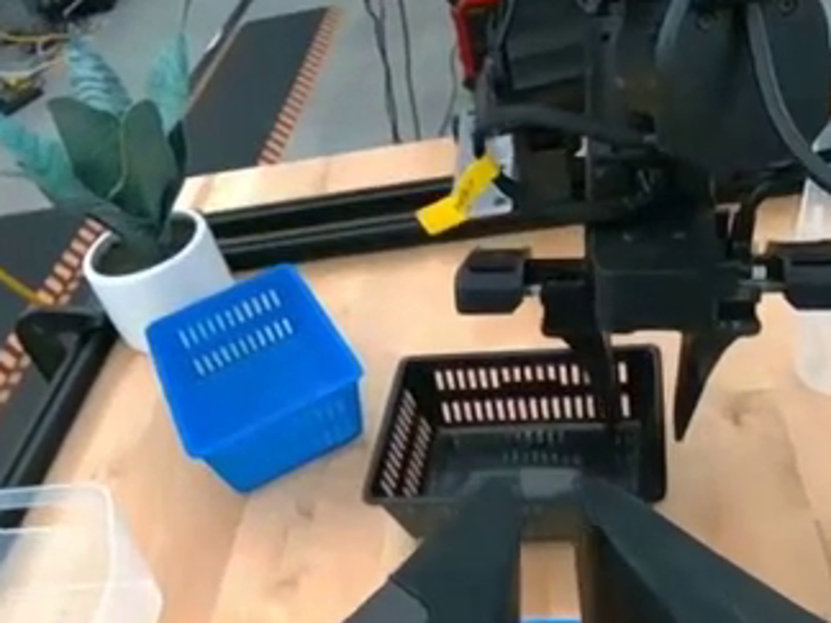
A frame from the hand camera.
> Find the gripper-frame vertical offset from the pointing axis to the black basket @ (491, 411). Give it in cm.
down: 13.8 centimetres
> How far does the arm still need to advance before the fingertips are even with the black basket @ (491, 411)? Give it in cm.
about 38.0 centimetres
